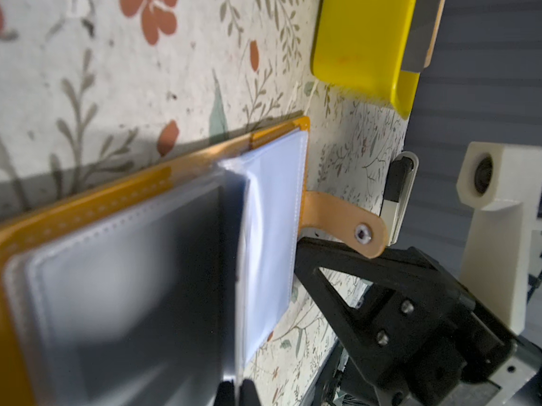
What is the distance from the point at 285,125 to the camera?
0.146m

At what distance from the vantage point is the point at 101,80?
6.3 cm

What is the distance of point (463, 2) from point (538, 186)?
630 mm

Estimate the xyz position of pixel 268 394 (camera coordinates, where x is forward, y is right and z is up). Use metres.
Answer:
(0.220, -0.003, -0.127)

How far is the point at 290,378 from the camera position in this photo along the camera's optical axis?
0.265 meters

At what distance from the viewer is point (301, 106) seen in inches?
6.38

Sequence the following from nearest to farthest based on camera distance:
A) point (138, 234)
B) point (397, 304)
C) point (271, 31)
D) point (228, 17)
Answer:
1. point (138, 234)
2. point (228, 17)
3. point (271, 31)
4. point (397, 304)

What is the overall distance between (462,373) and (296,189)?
11.1 cm

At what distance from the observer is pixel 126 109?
0.070 m

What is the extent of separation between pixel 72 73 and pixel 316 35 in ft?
0.420

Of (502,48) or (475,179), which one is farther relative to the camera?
(502,48)

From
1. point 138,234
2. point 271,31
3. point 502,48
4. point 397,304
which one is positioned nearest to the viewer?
point 138,234

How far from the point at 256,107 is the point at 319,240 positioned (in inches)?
3.69

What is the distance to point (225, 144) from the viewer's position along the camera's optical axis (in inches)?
4.18

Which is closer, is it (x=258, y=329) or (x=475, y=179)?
(x=258, y=329)

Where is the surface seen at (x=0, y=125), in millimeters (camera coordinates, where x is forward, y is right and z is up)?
(48, -45, 12)

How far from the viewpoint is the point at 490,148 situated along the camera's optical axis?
0.169 meters

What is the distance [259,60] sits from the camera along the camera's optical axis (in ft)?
0.387

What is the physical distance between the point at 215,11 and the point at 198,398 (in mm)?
120

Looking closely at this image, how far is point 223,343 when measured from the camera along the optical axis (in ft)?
0.394

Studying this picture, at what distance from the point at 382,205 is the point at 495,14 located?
14.86 inches

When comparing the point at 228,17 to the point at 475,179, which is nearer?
the point at 228,17

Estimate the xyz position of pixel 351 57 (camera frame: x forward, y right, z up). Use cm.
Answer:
(14.7, 3.4, 5.9)
